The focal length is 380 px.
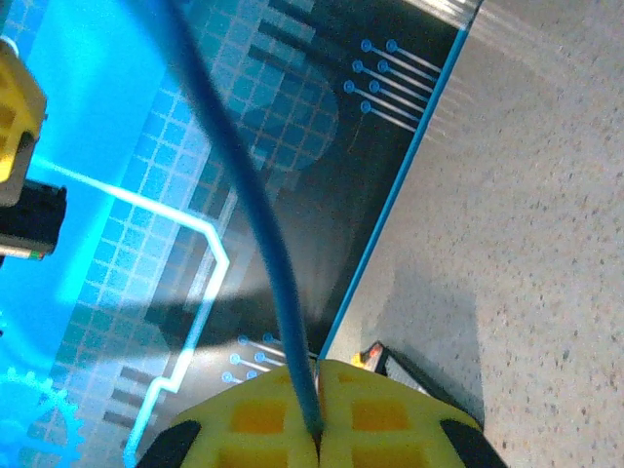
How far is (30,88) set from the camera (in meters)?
0.174

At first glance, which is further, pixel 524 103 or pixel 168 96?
pixel 168 96

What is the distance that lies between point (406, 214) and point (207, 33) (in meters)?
0.422

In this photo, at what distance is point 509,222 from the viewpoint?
0.960ft

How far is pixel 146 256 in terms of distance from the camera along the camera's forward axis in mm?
624

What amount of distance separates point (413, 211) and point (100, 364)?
56.6 cm

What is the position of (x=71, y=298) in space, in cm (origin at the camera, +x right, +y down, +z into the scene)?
(-39.6, 10.0, 62.0)

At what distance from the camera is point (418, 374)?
30.3 centimetres

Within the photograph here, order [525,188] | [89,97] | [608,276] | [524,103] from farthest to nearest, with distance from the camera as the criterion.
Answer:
[89,97], [524,103], [525,188], [608,276]

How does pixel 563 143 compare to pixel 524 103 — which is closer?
pixel 563 143

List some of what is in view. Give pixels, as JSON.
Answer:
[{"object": "blue cable", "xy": [261, 244]}]

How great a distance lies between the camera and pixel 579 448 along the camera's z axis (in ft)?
0.575

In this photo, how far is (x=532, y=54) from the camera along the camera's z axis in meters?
0.360

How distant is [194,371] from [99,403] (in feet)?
0.552

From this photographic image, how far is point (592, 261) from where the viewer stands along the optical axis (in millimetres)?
208

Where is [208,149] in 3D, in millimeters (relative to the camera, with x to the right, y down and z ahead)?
(-170, -143, 615)

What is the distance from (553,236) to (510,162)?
0.342 ft

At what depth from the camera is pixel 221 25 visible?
0.600 m
